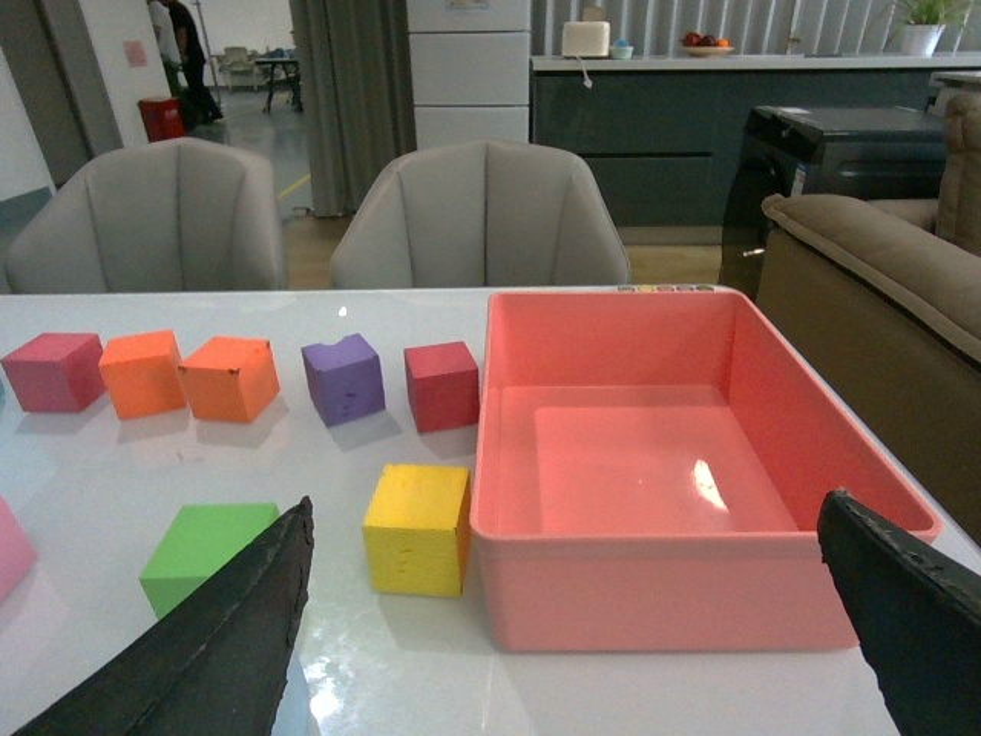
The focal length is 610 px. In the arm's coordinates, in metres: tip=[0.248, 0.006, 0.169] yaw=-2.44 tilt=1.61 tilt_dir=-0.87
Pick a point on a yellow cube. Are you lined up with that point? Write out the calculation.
Yellow cube: at (417, 526)
Going straight down, the gripper lands: below the image
Offset right in the image ≈ -0.060 m
Offset up in the image ≈ 0.211 m
Image right, in the arm's axes = (cos(yaw), sin(yaw)) = (cos(-2.44), sin(-2.44)) = (-0.764, -0.645)
Image up, in the arm's axes = (-sin(yaw), cos(yaw)) = (0.645, -0.764)
Move = offset right × image right + offset up × image up = -0.060 × (-0.764, -0.645) + 0.211 × (0.645, -0.764) = (0.182, -0.123) m
Goal = tip + move = (0.248, 0.006) + (0.182, -0.123) = (0.430, -0.117) m
Distance to move = √(0.182² + (-0.123)²) = 0.220 m
Lined up (within 0.02 m)? 0.220 ≥ 0.02, so no
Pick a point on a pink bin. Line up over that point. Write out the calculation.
Pink bin: at (659, 589)
Going straight down, the gripper lands: below the image
Offset right in the image ≈ 0.077 m
Offset up in the image ≈ 0.161 m
Image right, in the arm's axes = (cos(yaw), sin(yaw)) = (cos(-2.44), sin(-2.44)) = (-0.764, -0.645)
Image up, in the arm's axes = (-sin(yaw), cos(yaw)) = (0.645, -0.764)
Move = offset right × image right + offset up × image up = 0.077 × (-0.764, -0.645) + 0.161 × (0.645, -0.764) = (0.045, -0.173) m
Goal = tip + move = (0.248, 0.006) + (0.045, -0.173) = (0.293, -0.167) m
Distance to move = √(0.045² + (-0.173)²) = 0.179 m
Lined up already (within 0.02 m)? 0.179 ≥ 0.02, so no
